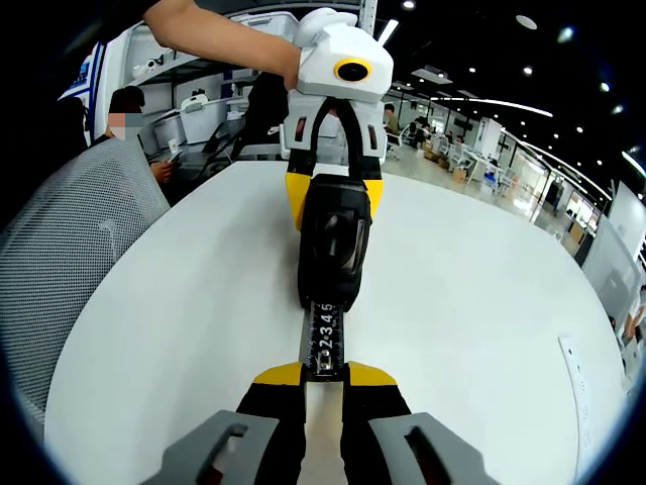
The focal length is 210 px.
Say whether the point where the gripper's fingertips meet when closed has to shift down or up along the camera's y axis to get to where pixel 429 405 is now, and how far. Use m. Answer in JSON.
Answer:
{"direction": "down", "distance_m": 0.035}

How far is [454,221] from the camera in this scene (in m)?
0.317

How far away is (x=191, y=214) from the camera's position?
0.246 m

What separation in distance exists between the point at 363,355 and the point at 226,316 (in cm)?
10.2

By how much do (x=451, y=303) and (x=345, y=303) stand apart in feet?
0.361

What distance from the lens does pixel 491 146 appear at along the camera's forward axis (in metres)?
3.423

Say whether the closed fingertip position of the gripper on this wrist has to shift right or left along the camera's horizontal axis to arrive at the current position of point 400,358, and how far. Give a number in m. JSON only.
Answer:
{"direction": "right", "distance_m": 0.048}

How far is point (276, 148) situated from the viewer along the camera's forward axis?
86.1 cm

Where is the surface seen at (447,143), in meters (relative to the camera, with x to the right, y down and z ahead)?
(2.660, -2.501, 3.616)

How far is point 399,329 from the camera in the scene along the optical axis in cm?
15.1

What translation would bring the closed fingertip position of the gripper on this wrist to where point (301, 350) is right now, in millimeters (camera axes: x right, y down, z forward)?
(-20, -2, 6)

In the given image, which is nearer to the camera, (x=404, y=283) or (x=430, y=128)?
(x=404, y=283)

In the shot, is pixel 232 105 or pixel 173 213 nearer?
pixel 173 213

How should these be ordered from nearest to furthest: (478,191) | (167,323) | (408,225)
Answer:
(167,323) < (408,225) < (478,191)

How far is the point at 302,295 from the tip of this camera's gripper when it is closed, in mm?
48

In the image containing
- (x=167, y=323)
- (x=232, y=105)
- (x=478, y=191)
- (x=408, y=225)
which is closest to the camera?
(x=167, y=323)

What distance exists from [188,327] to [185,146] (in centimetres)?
141.7

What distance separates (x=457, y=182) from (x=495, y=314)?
422.5 cm

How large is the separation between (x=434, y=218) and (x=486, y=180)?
4.749 meters

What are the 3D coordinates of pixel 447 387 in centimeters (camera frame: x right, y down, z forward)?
(8.7, 9.1, 11.4)

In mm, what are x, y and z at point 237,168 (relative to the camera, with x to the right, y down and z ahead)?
(-191, -197, 408)

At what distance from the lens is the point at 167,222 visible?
0.228 meters

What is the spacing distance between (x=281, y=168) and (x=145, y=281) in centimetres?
35.4

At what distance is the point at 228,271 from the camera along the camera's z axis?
176 millimetres

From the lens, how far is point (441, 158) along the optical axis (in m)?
3.830

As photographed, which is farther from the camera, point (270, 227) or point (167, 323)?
point (270, 227)

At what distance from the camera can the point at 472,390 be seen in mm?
109
